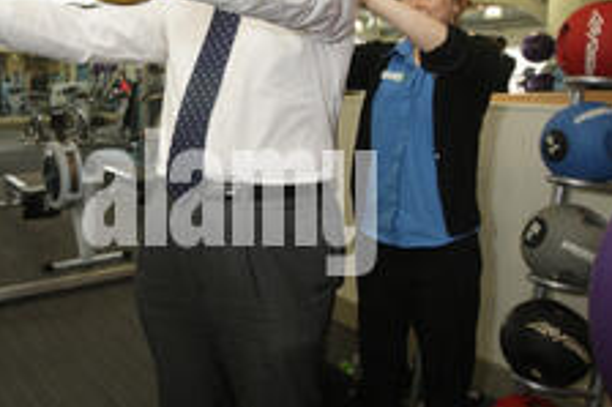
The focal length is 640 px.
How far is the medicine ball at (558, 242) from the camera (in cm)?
183.2
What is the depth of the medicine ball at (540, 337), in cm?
180.3
